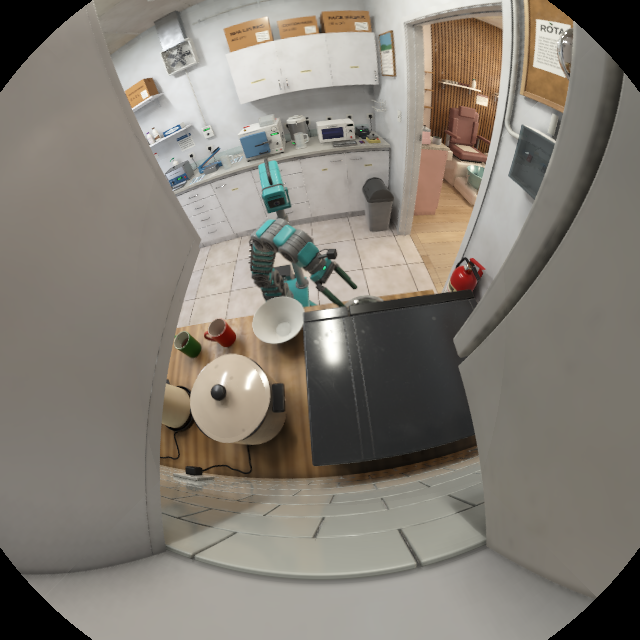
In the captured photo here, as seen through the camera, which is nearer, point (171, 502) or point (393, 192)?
point (171, 502)

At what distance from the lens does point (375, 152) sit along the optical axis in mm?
1893

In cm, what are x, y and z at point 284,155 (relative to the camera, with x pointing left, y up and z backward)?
(34.3, 158.9, -188.7)

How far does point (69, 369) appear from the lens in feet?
0.24

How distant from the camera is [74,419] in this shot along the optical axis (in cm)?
6.9

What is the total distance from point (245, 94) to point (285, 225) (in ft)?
6.88

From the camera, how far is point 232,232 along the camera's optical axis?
2.61m

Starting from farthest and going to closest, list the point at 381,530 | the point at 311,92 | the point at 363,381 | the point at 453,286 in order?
the point at 311,92 → the point at 453,286 → the point at 363,381 → the point at 381,530

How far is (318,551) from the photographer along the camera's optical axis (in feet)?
0.38

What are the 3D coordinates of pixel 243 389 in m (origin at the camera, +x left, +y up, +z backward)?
(0.191, -0.174, -0.554)

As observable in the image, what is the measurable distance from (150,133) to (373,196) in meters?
2.76

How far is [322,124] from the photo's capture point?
179.8 cm

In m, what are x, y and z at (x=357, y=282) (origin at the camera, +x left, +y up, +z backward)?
(-0.336, 0.336, -2.086)

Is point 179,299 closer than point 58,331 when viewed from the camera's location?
No

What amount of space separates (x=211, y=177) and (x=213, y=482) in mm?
2514

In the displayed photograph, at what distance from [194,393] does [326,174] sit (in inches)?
91.08

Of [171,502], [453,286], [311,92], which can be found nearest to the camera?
[171,502]

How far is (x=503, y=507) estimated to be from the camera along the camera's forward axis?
0.07 metres

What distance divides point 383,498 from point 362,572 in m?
0.22

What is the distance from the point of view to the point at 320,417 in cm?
44.4

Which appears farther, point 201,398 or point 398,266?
point 398,266

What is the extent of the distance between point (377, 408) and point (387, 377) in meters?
0.07

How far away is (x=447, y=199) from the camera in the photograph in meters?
2.66
